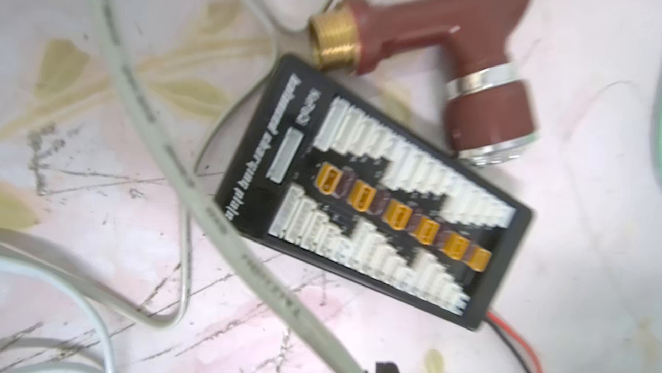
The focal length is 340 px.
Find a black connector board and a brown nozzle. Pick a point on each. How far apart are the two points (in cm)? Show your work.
Black connector board: at (337, 188), depth ≈ 14.4 cm
Brown nozzle: at (467, 19), depth ≈ 14.2 cm
Difference across the image ≈ 8.4 cm
Depth difference = 14.4 − 14.2 = 0.2 cm
Straight-line distance = √(difference across the image² + depth difference²) = √(8.4² + 0.2²) = 8.4 cm
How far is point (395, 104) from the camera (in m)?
0.163
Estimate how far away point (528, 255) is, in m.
0.208
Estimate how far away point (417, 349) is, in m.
0.193
